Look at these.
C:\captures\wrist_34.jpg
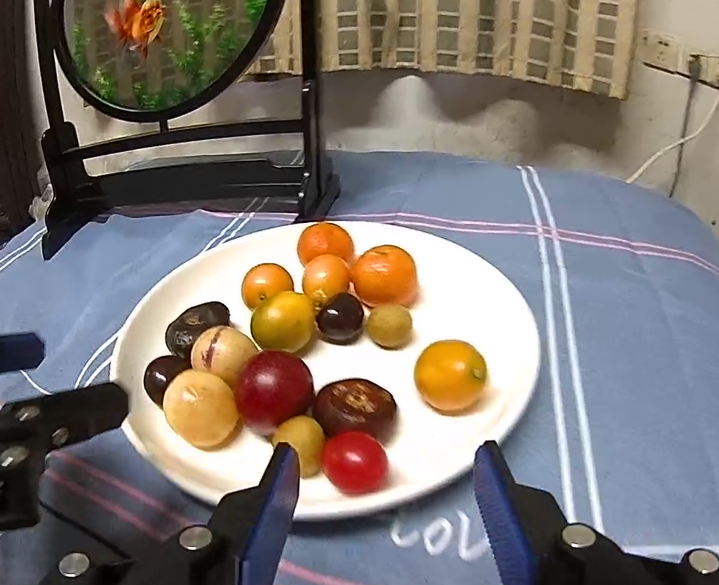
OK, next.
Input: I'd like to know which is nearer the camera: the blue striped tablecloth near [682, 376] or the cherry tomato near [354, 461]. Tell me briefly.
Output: The cherry tomato is in front.
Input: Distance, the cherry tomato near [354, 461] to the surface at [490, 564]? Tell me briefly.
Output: About 0.074 m, straight-line.
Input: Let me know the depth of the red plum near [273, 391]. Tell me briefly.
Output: Around 0.202 m.
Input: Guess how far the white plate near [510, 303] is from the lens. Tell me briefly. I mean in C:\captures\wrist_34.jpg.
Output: The white plate near [510, 303] sits about 0.267 m away.
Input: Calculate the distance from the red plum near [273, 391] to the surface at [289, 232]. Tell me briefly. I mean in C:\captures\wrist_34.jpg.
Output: Best guess: 0.182 m.
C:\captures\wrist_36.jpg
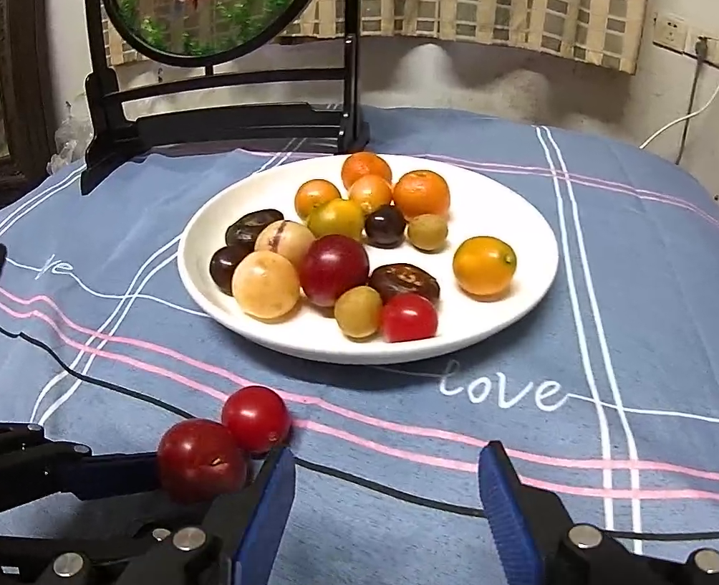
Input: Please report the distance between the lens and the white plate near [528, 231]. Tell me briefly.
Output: Looks like 0.299 m.
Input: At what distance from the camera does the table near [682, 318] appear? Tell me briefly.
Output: Close to 0.239 m.
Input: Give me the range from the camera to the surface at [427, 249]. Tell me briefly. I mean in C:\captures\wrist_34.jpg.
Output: The camera is 0.329 m from the surface at [427, 249].
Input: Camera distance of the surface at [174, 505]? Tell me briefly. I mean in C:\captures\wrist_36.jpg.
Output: Somewhere near 0.170 m.
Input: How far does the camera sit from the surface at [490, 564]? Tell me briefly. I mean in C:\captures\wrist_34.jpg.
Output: 0.153 m.
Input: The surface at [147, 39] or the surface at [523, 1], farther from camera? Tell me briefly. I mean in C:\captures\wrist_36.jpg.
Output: The surface at [523, 1], I'd say.
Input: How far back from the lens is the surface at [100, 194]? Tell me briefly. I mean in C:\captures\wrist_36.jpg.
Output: Estimated at 0.450 m.
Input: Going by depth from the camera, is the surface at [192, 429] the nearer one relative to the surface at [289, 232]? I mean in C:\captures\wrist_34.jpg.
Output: yes
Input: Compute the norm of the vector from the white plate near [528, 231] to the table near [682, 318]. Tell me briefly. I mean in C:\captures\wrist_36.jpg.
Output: I get 0.127 m.
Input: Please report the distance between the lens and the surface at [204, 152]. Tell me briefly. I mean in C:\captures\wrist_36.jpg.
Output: Its depth is about 0.527 m.
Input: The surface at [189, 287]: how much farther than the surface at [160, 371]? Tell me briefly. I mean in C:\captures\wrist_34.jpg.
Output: The surface at [189, 287] sits 0.087 m further back.
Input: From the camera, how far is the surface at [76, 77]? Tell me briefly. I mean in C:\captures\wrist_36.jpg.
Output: Its depth is about 1.213 m.
